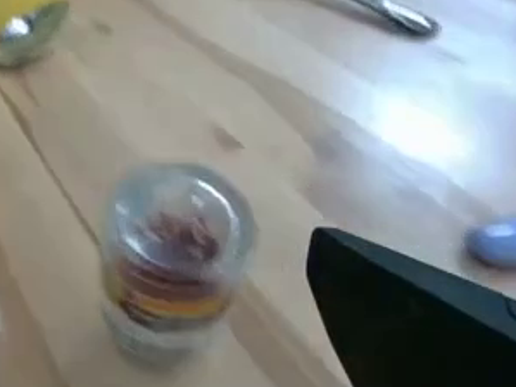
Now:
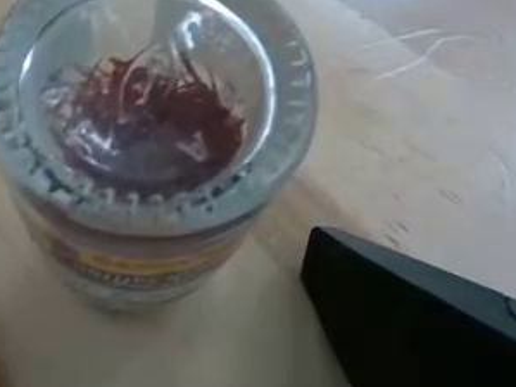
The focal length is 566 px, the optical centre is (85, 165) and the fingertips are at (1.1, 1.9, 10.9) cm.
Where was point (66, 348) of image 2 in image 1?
[113, 385]
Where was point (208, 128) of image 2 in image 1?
[204, 247]
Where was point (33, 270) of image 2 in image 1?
[97, 338]
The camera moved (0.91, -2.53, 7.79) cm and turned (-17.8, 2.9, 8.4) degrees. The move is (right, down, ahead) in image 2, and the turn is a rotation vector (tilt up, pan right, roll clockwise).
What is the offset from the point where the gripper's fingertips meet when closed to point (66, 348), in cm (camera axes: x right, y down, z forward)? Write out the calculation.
Same point in image 1: (113, 385)
Lens distortion: small
Corrected for the turn = (113, 385) rotated by (17.8, -2.9, -8.4) degrees = (101, 195)
Parallax in y = 195 - 348 = -153 px
Pixels from centre = 195 - 165 = 30 px
Depth = (focal length * move down - pixels from centre * move ahead) / parallax = (566 * (-2.53) - 30 * 7.79) / (-153) = (-1431.98 - 233.7) / (-153) = -1665.68 / (-153) = 10.9 cm
Right of the camera = (x - centre x) * depth / focal length = (66 - 85) * 10.9 / 566 = -0.4 cm
Down from the camera = (y - centre y) * depth / focal length = (348 - 165) * 10.9 / 566 = 3.5 cm
Offset = (right, down, depth) - fingertips = (-0.4, 3.5, 10.9) - (1.1, 1.9, 10.9) = (-1.5, 1.6, 0.0) cm
Between the fingers? maybe
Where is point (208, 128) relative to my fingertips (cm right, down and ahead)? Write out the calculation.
Same point in image 1: (204, 247)
Lens distortion: small
Corrected for the turn = (204, 247) rotated by (17.8, -2.9, -8.4) degrees = (173, 54)
Parallax in y = 54 - 128 = -74 px
Pixels from centre = 54 - 165 = -111 px
Depth = (focal length * move down - pixels from centre * move ahead) / parallax = (566 * (-2.53) - (-111) * 7.79) / (-74) = (-1431.98 - (-864.69)) / (-74) = -567.29 / (-74) = 7.7 cm
Right of the camera = (x - centre x) * depth / focal length = (208 - 85) * 7.7 / 566 = 1.7 cm
Down from the camera = (y - centre y) * depth / focal length = (128 - 165) * 7.7 / 566 = -0.5 cm
Offset = (right, down, depth) - fingertips = (1.7, -0.5, 7.7) - (1.1, 1.9, 10.9) = (0.6, -2.4, -3.2) cm
Between the fingers? no
